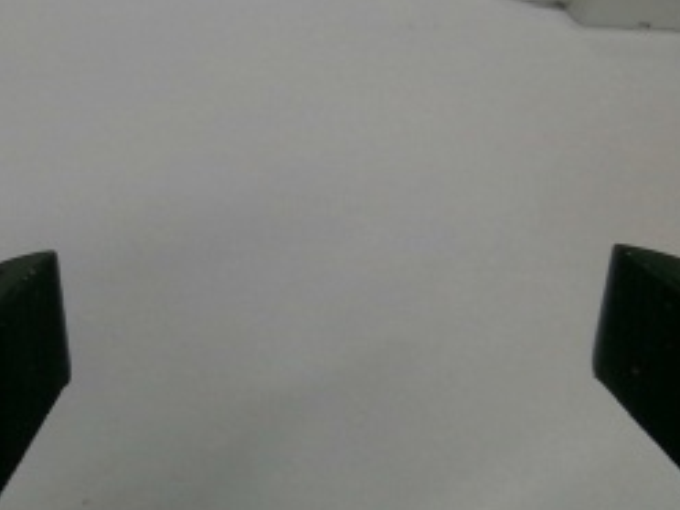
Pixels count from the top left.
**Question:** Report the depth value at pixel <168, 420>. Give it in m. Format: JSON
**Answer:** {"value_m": 0.145}

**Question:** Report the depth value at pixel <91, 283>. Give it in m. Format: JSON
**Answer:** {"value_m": 0.166}

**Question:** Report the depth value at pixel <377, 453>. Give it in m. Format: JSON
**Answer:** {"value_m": 0.153}

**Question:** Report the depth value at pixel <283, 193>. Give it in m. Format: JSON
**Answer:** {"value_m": 0.206}

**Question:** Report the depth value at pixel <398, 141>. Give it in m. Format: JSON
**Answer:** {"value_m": 0.239}

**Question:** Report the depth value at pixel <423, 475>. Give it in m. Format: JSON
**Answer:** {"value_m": 0.152}

